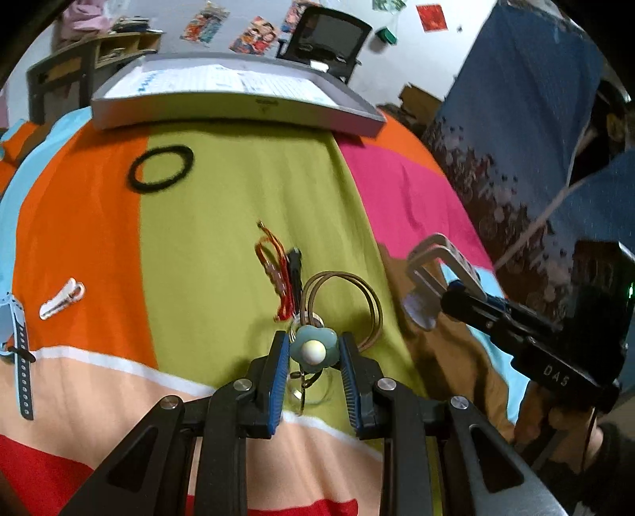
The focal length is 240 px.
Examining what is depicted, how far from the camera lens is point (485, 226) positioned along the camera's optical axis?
812 mm

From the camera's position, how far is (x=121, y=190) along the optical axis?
0.142 metres

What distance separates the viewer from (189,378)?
0.115 metres

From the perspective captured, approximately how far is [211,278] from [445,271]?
0.942 ft

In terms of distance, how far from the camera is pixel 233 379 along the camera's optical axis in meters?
0.129

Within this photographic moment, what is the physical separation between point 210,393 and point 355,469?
0.118 metres

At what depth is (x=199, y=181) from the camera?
0.561 feet

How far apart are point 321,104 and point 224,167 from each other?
0.399ft

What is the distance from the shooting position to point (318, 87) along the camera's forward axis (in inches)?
13.66

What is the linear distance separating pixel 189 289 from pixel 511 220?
1024mm

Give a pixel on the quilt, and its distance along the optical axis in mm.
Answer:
(222,222), 173 mm

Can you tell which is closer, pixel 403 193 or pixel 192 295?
pixel 192 295

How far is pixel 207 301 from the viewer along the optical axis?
0.469 ft

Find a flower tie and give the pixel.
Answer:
(314, 351)

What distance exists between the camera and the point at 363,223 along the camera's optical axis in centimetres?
23.3

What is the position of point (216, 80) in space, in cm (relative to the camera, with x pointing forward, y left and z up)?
(23.0, 13.0, 26.1)

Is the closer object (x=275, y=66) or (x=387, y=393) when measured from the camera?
(x=387, y=393)

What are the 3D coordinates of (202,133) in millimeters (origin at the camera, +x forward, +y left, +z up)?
(187, 106, 135)
